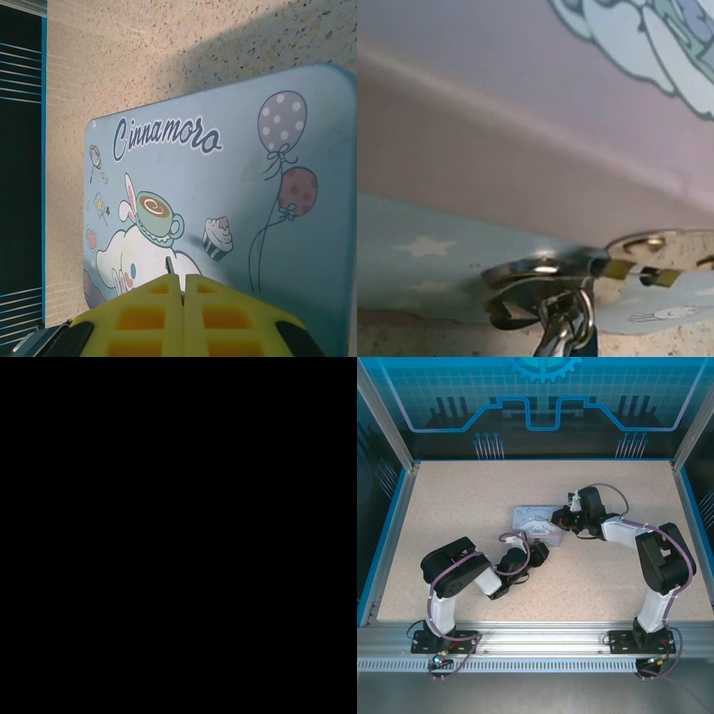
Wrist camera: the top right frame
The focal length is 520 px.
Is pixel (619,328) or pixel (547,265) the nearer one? Pixel (547,265) is in front.
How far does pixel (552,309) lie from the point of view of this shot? About 7.5 centimeters.
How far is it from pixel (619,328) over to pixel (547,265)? That's roughly 7.1 centimeters.
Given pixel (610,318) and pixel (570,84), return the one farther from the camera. Pixel (610,318) is further away.
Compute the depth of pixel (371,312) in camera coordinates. That's 9.0 centimeters.
